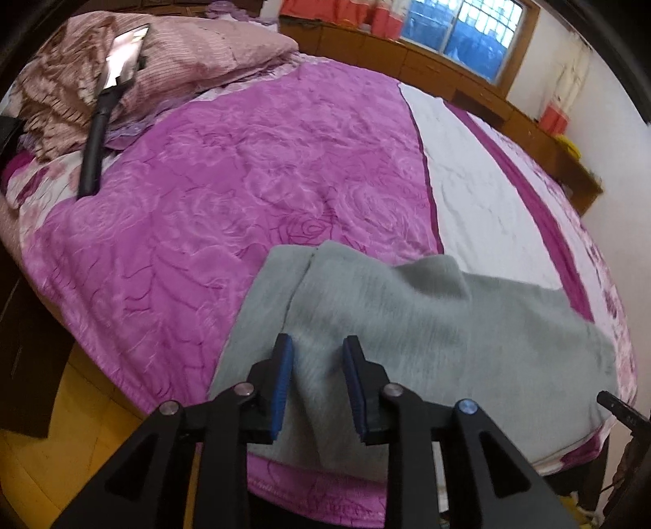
[request] Range to the grey fleece pants at pixel <427, 318>? Roughly is fine.
[reply] 14 cm
[request] Range to the surface at <121, 252>? Roughly is fine.
[reply] 13 cm
[request] Range to the surface at <117, 175>? Roughly is fine.
[reply] 17 cm
[request] Range to the purple rose-patterned blanket at pixel <243, 183>? Roughly is fine.
[reply] 21 cm
[request] Range to the surface at <453, 284>? Roughly is fine.
[reply] 16 cm
[request] Range to the surface at <338, 486>? Roughly is fine.
[reply] 10 cm
[request] Along the viewing direction, how far away is the surface at <226, 367>? Roughly is fine.
[reply] 11 cm
[request] How much distance separates the camera from the surface at <510, 404>? Roughly is fine.
[reply] 14 cm
